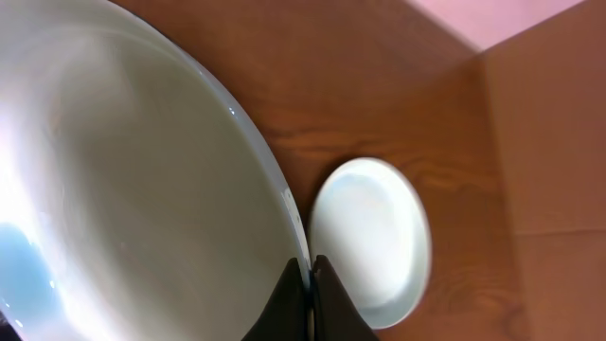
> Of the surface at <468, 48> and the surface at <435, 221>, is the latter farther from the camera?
nope
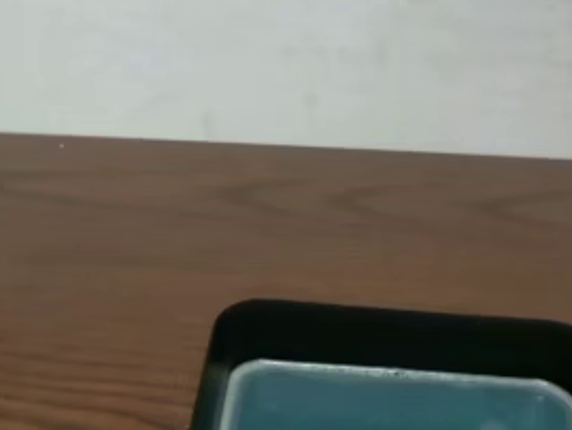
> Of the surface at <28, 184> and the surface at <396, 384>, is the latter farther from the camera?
nope
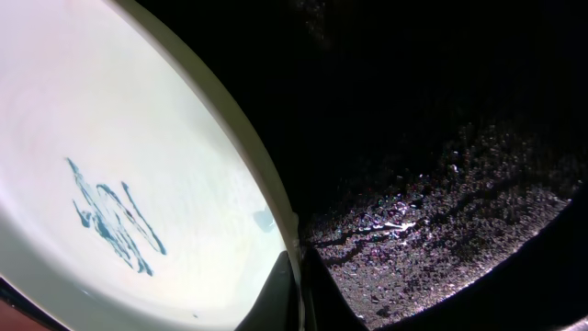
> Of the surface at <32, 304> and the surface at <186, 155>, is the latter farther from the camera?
nope
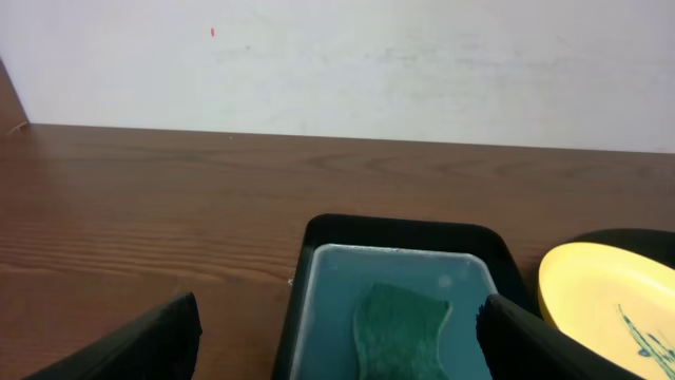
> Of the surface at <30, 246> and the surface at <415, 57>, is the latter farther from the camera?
yep
